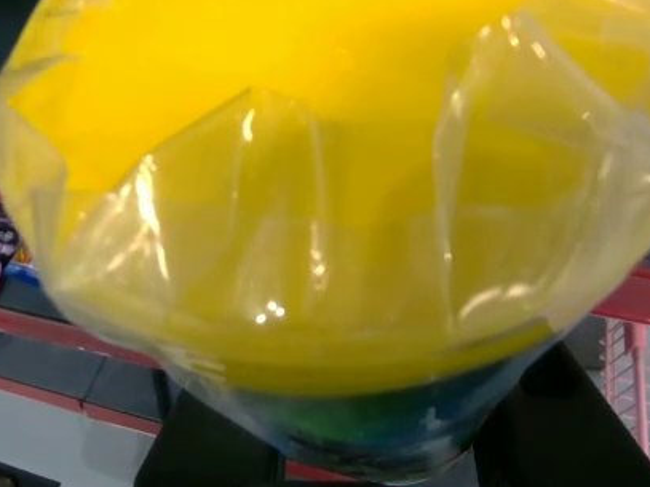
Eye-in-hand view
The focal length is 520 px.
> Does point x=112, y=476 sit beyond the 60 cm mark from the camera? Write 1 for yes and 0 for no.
1
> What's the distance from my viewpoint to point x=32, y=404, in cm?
Around 121.3 cm.
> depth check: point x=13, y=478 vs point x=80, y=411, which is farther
Point x=80, y=411, it's more distant.
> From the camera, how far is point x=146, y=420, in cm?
It's 111.0 cm away.
